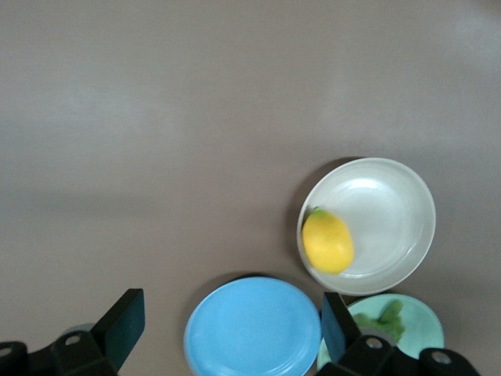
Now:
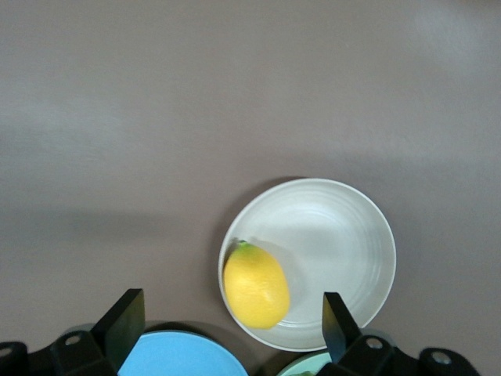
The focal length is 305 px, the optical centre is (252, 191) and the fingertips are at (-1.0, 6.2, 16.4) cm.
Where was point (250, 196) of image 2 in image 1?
[319, 173]
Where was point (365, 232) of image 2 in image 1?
[410, 201]
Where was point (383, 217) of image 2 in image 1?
[426, 188]
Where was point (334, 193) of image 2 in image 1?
[387, 169]
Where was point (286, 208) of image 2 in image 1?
[348, 182]
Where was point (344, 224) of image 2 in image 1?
[394, 195]
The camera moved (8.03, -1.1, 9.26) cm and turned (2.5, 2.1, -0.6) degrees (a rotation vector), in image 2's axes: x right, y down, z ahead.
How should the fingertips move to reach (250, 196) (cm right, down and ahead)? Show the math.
Same point in image 1: (319, 173)
Lens distortion: small
Corrected for the turn = (319, 173) rotated by (-2.5, -2.1, 0.6) degrees = (307, 187)
Disparity in x = 307 - 250 = 57 px
Pixels from centre = 307 - 252 = 55 px
Depth = (focal length * move right - pixels from centre * move ahead) / disparity = (305 * 8.03 - 55 * 9.26) / 57 = (2449.15 - 509.3) / 57 = 1939.85 / 57 = 34.0 cm
Right of the camera = (x - centre x) * depth / focal length = (250 - 252) * 34.0 / 305 = -0.2 cm
Down from the camera = (y - centre y) * depth / focal length = (196 - 191) * 34.0 / 305 = 0.6 cm
Offset = (right, down, depth) - fingertips = (-0.2, 0.6, 34.0) - (-1.0, 6.2, 16.4) = (0.8, -5.6, 17.6) cm
Is that point where the fingertips would close? no
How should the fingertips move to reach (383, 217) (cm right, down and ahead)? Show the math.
Same point in image 1: (426, 188)
Lens distortion: small
Corrected for the turn = (426, 188) rotated by (-2.5, -2.1, 0.6) degrees = (412, 203)
Disparity in x = 412 - 383 = 29 px
Pixels from centre = 412 - 252 = 160 px
Depth = (focal length * move right - pixels from centre * move ahead) / disparity = (305 * 8.03 - 160 * 9.26) / 29 = (2449.15 - 1481.6) / 29 = 967.55 / 29 = 33.4 cm
Right of the camera = (x - centre x) * depth / focal length = (383 - 252) * 33.4 / 305 = 14.3 cm
Down from the camera = (y - centre y) * depth / focal length = (217 - 191) * 33.4 / 305 = 2.8 cm
Offset = (right, down, depth) - fingertips = (14.3, 2.8, 33.4) - (-1.0, 6.2, 16.4) = (15.3, -3.4, 17.0) cm
Is that point where the fingertips would close? no
